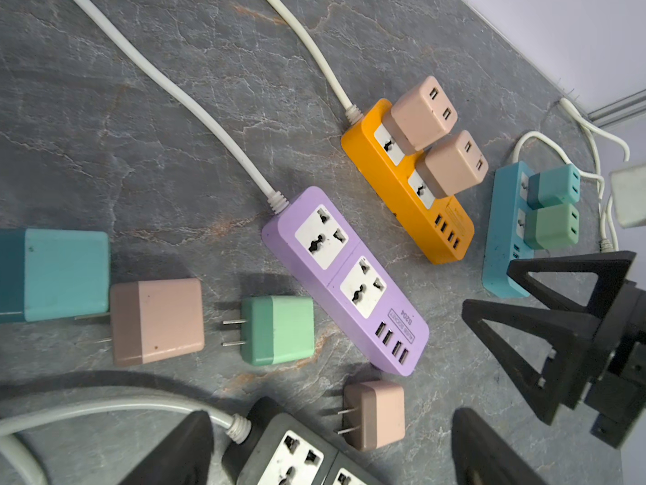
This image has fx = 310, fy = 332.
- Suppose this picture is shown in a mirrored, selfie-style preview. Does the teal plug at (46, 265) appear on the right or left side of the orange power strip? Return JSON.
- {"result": "right"}
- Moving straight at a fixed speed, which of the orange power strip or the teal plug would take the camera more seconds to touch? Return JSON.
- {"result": "the orange power strip"}
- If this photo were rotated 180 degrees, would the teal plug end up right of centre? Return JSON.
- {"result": "yes"}
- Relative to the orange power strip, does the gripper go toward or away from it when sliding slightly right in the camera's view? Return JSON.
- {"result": "toward"}
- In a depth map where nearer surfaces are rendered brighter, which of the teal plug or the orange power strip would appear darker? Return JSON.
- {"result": "the orange power strip"}
